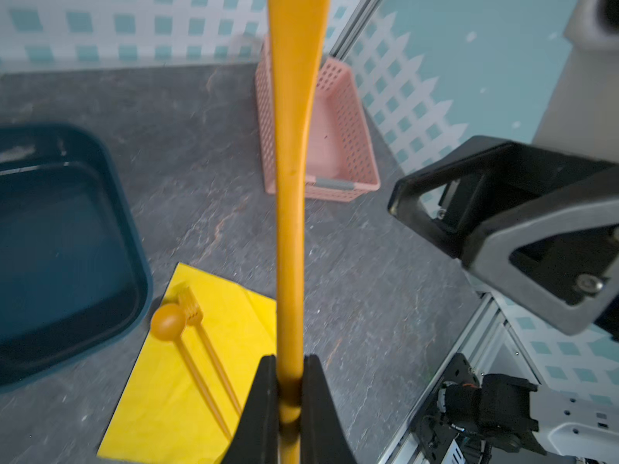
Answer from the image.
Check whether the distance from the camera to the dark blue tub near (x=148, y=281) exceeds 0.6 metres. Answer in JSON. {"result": false}
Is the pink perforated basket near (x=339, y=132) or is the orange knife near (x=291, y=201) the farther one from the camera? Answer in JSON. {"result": "pink perforated basket"}
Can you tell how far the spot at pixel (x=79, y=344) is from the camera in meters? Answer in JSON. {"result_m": 0.272}
